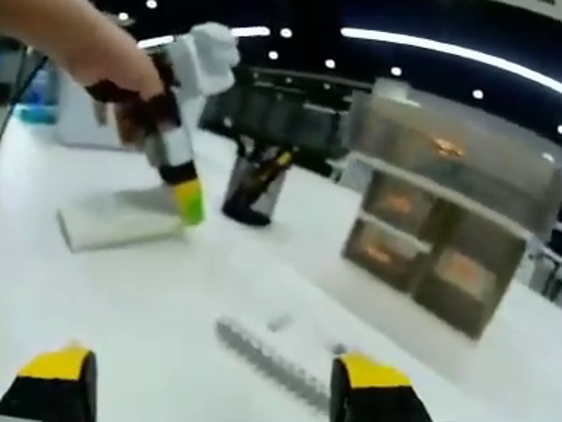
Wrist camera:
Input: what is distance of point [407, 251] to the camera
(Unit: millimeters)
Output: About 358 mm from the camera.
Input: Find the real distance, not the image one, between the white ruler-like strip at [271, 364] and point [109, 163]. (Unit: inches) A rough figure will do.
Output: They're about 20 in apart.
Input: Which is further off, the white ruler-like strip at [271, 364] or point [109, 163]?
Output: Point [109, 163], it's more distant.
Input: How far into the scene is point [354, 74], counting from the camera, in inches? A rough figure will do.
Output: Around 201 in.
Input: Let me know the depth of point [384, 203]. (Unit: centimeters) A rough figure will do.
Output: Maybe 38 cm.
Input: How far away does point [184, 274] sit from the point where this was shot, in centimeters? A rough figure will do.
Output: Approximately 26 cm.
